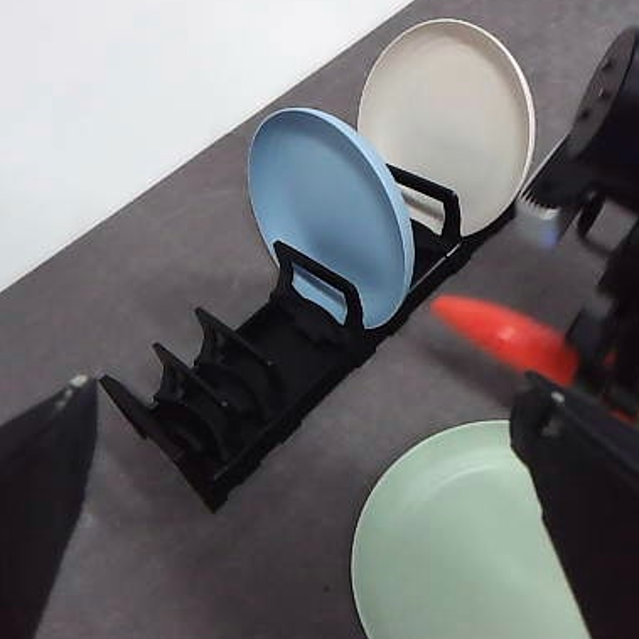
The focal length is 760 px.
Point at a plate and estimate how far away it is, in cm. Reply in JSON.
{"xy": [447, 108], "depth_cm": 72.7}
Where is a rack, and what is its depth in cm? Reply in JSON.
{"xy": [225, 408], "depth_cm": 64.4}
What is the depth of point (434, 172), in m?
0.738
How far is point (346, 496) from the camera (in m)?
0.585
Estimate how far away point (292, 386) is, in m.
0.653
